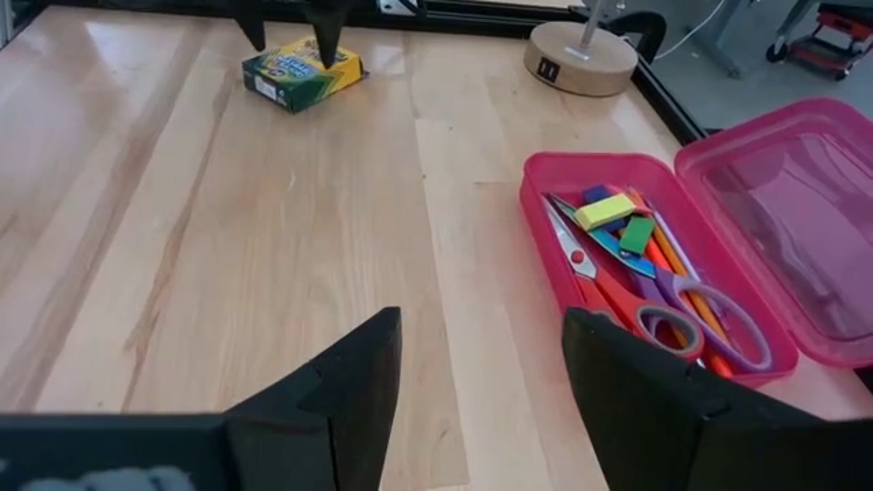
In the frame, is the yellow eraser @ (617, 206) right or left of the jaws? right
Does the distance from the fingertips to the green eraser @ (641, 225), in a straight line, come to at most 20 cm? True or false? false
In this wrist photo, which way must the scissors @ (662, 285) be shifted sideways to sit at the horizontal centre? left
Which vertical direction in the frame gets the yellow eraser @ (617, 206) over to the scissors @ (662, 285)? down
